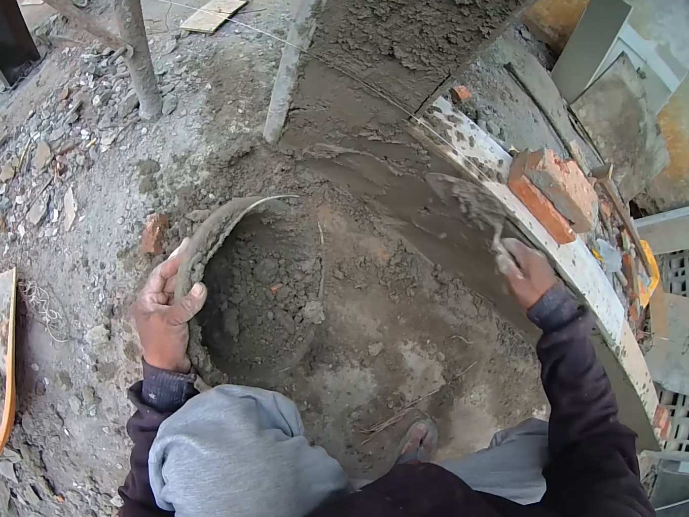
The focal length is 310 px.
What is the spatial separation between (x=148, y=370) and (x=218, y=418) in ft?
0.34

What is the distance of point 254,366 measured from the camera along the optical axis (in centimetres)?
40.5

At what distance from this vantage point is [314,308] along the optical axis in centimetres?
46.3

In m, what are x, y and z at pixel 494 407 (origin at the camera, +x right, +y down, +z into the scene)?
(0.416, 0.387, 0.702)

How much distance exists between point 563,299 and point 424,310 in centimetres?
38.7

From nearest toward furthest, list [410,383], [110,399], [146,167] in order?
[110,399]
[146,167]
[410,383]

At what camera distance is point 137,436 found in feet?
0.75

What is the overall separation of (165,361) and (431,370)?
22.45 inches

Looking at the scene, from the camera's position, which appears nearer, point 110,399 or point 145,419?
point 145,419

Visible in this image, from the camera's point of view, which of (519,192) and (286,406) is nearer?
(286,406)

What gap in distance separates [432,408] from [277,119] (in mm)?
680

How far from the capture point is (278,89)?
1.456ft

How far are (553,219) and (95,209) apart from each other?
835 millimetres

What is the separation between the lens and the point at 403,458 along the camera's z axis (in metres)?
0.55

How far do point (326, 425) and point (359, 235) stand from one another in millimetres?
390

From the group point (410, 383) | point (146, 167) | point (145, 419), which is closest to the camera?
point (145, 419)

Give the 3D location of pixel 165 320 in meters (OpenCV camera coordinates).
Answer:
(-0.164, 0.053, 0.250)

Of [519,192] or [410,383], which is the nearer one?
[519,192]

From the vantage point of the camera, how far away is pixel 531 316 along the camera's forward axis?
1.090 ft

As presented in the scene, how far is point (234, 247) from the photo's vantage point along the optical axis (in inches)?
18.34

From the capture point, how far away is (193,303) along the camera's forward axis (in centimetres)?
27.0

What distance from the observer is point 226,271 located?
0.47 meters

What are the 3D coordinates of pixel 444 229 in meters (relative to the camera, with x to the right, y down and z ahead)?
(0.188, -0.057, 0.567)
